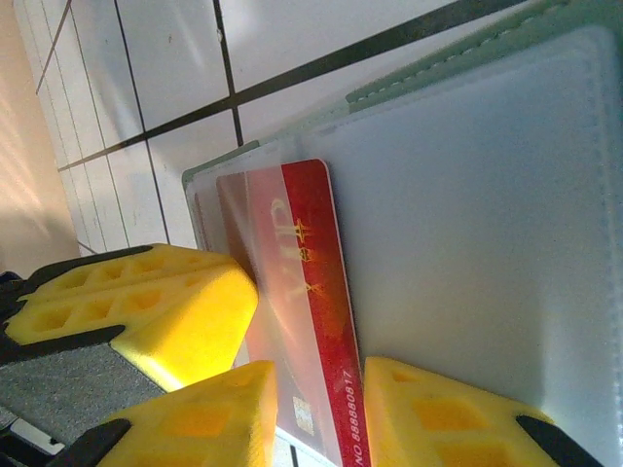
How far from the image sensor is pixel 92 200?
37.0 centimetres

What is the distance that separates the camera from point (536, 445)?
55 millimetres

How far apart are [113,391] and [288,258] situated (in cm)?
5.5

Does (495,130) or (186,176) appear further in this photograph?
(186,176)

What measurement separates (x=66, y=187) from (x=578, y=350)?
1.858ft

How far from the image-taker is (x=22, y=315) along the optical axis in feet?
0.346

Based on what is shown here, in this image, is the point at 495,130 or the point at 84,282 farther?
the point at 84,282

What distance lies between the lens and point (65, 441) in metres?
0.098

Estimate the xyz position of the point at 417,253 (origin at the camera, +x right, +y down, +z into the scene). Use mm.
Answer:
(23, 3, 82)

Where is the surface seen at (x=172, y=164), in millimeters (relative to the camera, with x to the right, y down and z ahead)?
(-66, -35, 183)

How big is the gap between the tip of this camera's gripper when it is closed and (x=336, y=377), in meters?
0.014

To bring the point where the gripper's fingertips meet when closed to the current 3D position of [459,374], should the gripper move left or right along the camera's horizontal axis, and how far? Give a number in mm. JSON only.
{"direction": "right", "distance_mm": 29}

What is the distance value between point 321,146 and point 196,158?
0.266ft

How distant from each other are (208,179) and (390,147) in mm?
84

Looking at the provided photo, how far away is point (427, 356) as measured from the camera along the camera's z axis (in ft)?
0.279

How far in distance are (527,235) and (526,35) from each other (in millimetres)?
31

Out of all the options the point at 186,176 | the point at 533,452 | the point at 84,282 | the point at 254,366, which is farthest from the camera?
the point at 186,176

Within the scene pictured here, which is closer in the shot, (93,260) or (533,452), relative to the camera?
(533,452)

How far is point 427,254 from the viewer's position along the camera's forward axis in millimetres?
81

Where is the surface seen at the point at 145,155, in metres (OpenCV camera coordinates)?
(-0.092, -0.046, 0.212)

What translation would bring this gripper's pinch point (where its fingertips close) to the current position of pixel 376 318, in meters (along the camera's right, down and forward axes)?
(0.014, -0.014, 0.002)

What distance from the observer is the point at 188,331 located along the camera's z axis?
0.330 feet

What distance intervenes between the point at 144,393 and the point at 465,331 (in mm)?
78

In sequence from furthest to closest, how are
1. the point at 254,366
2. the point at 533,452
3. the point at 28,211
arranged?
the point at 28,211
the point at 254,366
the point at 533,452

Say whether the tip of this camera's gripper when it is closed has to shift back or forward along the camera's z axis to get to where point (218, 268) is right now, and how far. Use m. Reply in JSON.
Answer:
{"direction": "forward", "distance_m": 0.021}

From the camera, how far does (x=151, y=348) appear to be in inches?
3.63

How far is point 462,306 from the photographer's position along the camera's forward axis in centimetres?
7.6
